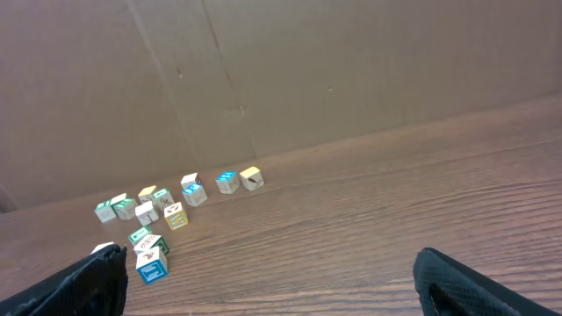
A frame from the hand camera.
Q: Width of the ball cube at pixel 226,180 please. Round it.
A: 4 cm
Q: Quick one: depth of the ball cube at pixel 226,180? Round it.
A: 53 cm
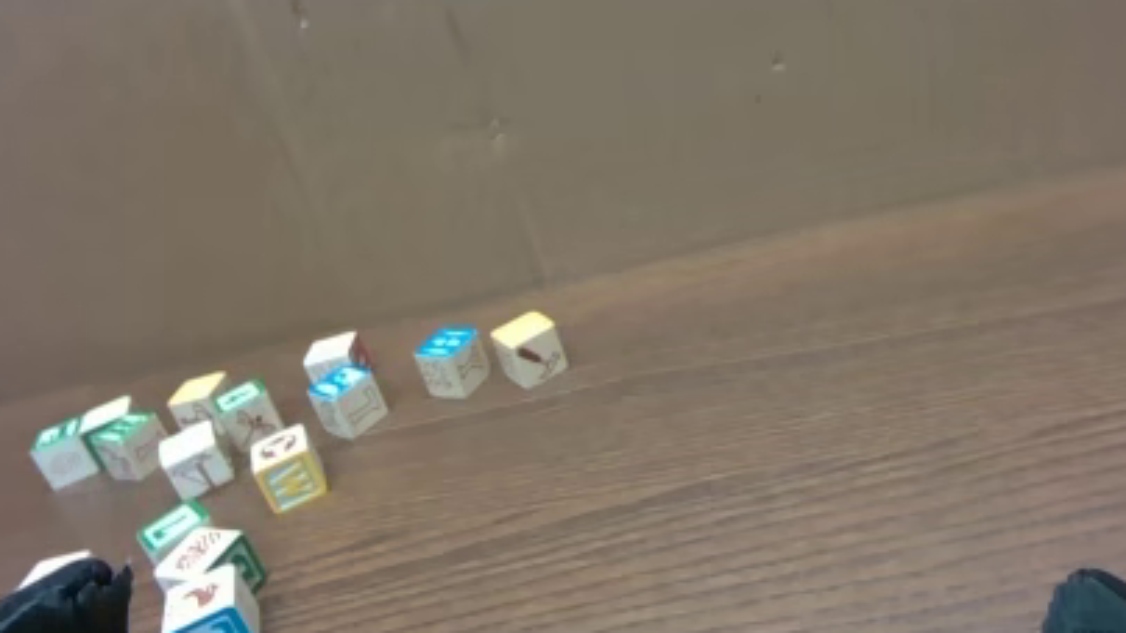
Q: Quick one: depth of the ball cube at pixel 450,355? Round it.
A: 53 cm
